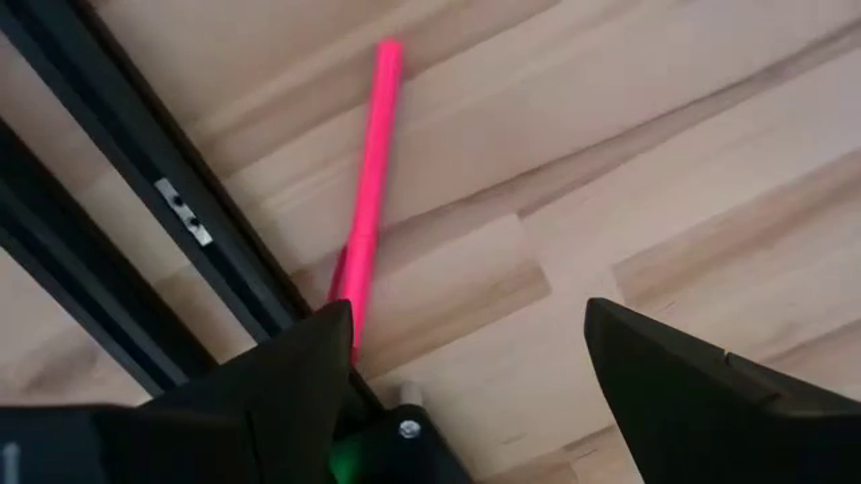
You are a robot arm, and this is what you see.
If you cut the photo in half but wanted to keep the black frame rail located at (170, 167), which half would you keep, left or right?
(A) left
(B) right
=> A
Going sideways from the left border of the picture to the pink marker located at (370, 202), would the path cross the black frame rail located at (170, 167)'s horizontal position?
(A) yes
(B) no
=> A
